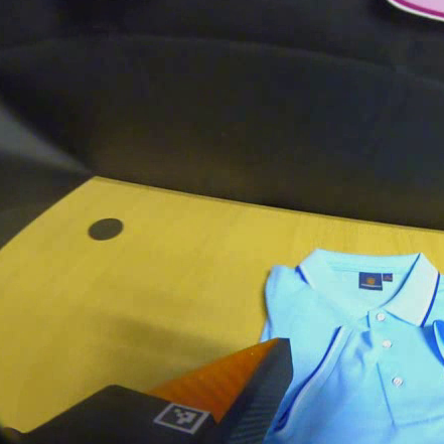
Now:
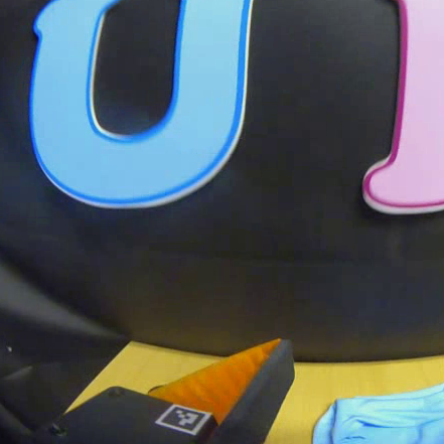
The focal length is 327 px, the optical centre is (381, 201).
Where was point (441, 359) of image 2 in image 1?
[416, 236]
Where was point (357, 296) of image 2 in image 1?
[344, 112]
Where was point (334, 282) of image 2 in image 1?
[323, 88]
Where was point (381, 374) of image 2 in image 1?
[347, 232]
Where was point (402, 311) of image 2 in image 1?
[388, 146]
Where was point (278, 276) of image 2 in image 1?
[265, 72]
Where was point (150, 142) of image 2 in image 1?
out of view
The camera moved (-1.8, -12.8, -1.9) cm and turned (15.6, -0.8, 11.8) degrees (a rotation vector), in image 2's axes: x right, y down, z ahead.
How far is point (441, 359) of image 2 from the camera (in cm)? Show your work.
In image 1: (416, 236)
Lens distortion: too large to triangulate
Depth by eye ≈ 47.6 cm
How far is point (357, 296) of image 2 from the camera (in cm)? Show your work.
In image 1: (344, 112)
Lens distortion: too large to triangulate
Depth by eye ≈ 36.1 cm
